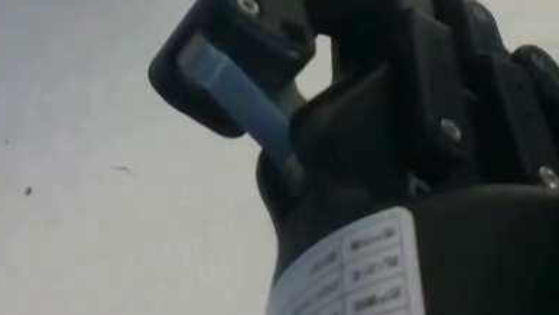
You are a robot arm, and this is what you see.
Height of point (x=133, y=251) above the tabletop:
0.0 cm.
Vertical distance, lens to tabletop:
24.6 cm.
